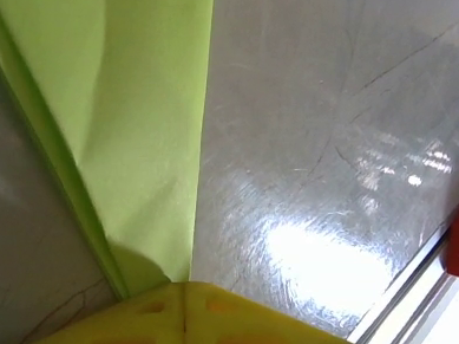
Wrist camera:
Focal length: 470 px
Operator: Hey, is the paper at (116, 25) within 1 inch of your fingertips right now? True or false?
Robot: False.
